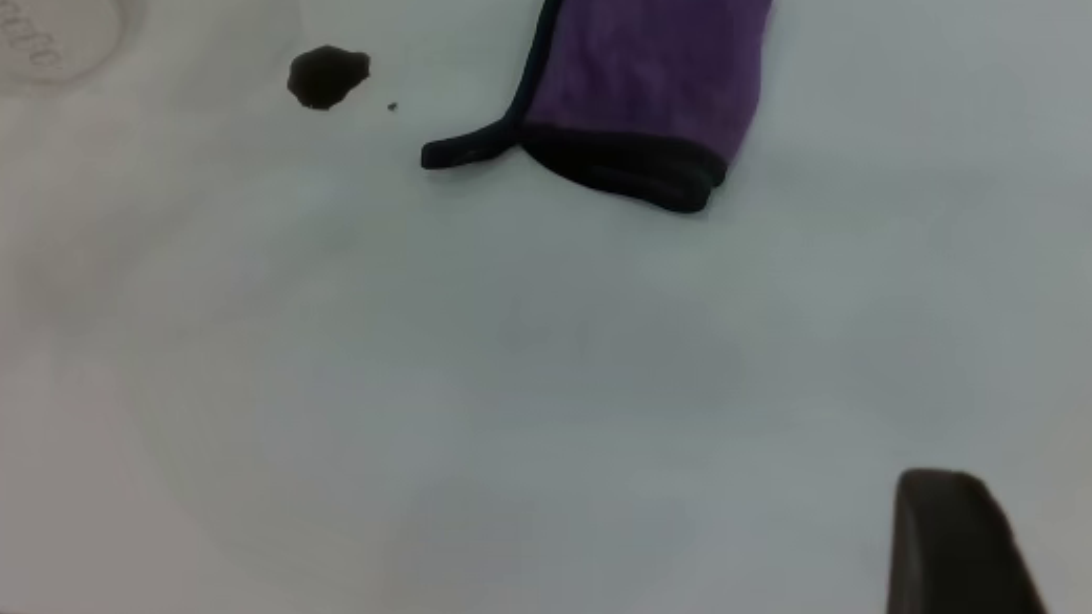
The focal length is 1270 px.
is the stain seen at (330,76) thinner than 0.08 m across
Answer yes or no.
yes
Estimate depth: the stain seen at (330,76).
around 61.2 cm
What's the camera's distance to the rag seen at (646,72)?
around 57.9 cm
